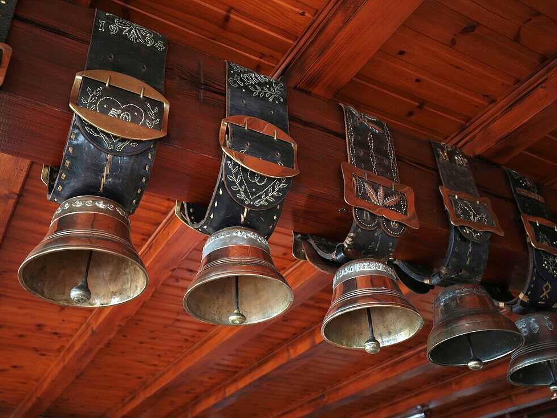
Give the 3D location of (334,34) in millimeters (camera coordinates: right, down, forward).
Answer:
(187, -586, 1831)

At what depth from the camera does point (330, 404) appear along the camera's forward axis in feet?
15.7

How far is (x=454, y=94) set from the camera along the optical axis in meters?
2.27

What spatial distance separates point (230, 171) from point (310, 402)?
3.97 metres

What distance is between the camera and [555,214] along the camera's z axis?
8.20 ft

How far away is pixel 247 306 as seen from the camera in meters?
1.60

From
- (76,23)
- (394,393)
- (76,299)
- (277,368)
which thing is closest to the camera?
(76,299)

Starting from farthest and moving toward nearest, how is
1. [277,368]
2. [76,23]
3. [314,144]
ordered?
[277,368] → [314,144] → [76,23]

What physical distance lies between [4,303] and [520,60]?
317cm

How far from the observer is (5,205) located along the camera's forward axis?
90.9 inches

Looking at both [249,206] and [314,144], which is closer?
[249,206]

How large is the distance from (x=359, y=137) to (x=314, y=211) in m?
0.35

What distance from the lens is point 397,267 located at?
2.07 metres

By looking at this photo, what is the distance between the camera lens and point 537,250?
7.10 feet

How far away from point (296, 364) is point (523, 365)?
2.17 metres

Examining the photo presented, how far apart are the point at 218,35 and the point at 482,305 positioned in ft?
4.38

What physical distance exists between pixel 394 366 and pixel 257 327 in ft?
4.64

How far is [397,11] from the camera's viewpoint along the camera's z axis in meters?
1.74

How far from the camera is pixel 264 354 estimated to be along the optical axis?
4.22 meters

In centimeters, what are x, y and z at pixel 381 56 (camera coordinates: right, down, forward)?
(39, -59, 210)

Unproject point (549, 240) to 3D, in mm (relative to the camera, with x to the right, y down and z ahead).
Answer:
(1092, 126, 2213)

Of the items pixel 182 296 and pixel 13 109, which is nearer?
pixel 13 109

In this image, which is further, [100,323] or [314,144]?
[100,323]
